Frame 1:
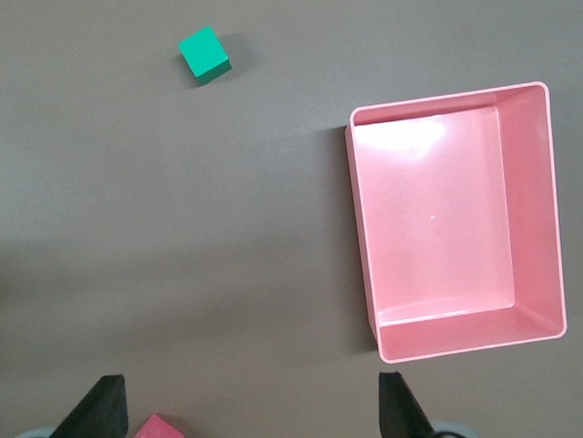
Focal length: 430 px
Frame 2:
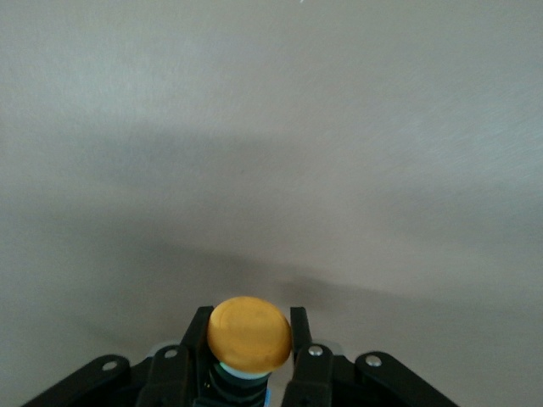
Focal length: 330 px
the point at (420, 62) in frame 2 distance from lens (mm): 174
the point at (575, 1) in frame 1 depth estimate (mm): 601
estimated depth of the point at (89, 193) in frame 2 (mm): 211
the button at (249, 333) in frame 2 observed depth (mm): 138
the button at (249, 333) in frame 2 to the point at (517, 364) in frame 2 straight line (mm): 171
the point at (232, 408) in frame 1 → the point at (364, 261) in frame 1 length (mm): 304
